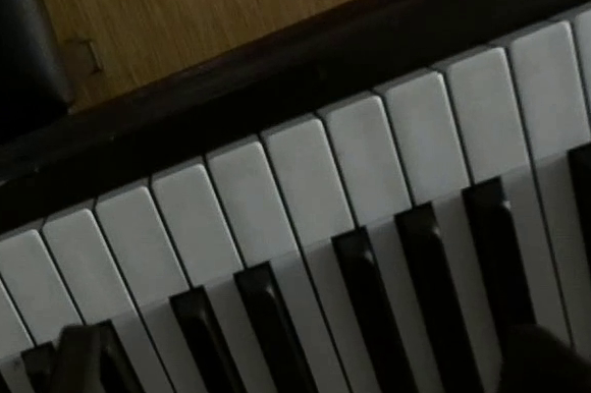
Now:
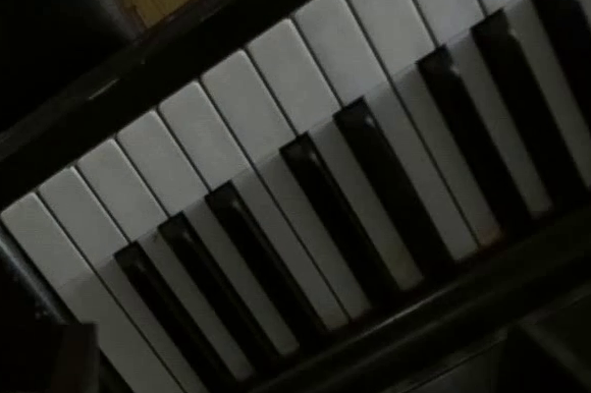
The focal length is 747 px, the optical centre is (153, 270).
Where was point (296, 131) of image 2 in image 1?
[190, 283]
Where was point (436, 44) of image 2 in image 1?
[356, 223]
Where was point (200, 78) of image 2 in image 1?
[94, 205]
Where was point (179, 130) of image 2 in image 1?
[61, 255]
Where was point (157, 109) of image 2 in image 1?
[40, 228]
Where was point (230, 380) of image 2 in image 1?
out of view
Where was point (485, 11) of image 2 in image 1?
[413, 200]
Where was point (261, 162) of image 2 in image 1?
[147, 307]
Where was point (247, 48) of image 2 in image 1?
[151, 185]
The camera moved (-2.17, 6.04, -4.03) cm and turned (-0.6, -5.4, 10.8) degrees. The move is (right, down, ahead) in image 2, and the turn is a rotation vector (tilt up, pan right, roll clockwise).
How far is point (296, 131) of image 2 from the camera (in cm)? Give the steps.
Same point in image 1: (190, 283)
Lens distortion: small
With the camera's turn undone = (190, 283) rotated by (0.6, 5.4, -10.8) degrees = (262, 261)
Disparity in y = 261 - 131 = 130 px
Pixels from centre = 261 - 270 = -9 px
Depth = (focal length × move down - pixels from centre × move ahead) / disparity = (747 × 6.04 - (-9) × (-4.03)) / 130 = (4511.88 - 36.27) / 130 = 4475.61 / 130 = 34.4 cm
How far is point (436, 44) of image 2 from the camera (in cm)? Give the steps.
Same point in image 1: (356, 223)
Lens distortion: small
With the camera's turn undone = (356, 223) rotated by (0.6, 5.4, -10.8) degrees = (420, 169)
Disparity in y = 169 - 44 = 125 px
Pixels from centre = 169 - 270 = -101 px
Depth = (focal length × move down - pixels from centre × move ahead) / disparity = (747 × 6.04 - (-101) × (-4.03)) / 125 = (4511.88 - 407.03) / 125 = 4104.85 / 125 = 32.8 cm
